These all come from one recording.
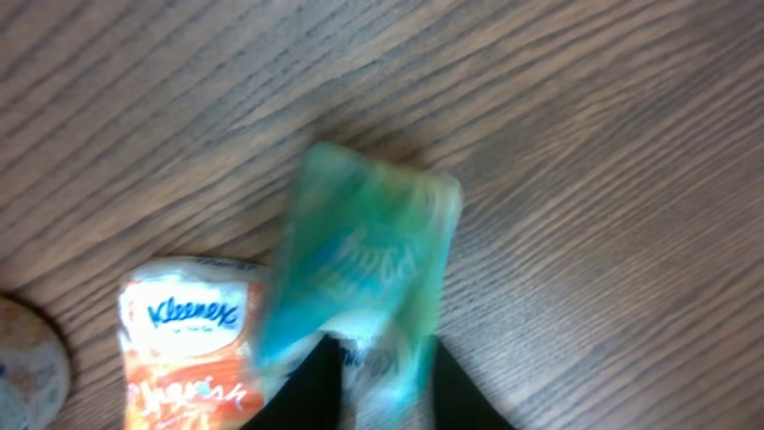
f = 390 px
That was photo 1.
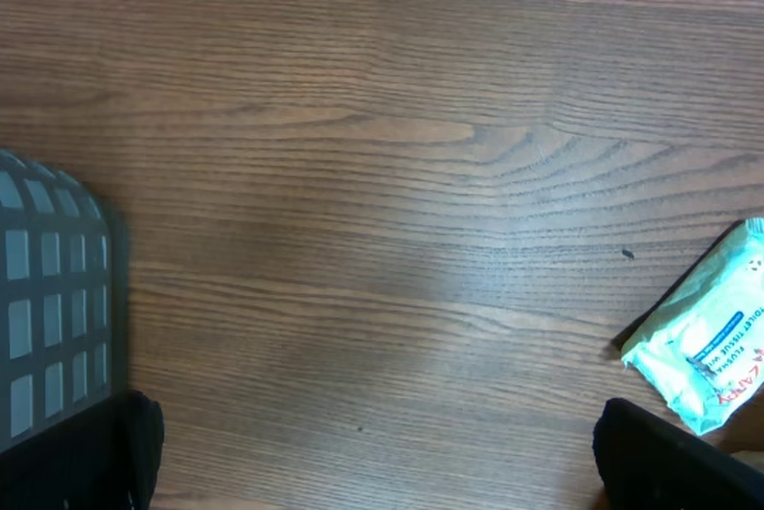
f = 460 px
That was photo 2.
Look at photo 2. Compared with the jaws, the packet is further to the right in the image.
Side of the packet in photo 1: left.
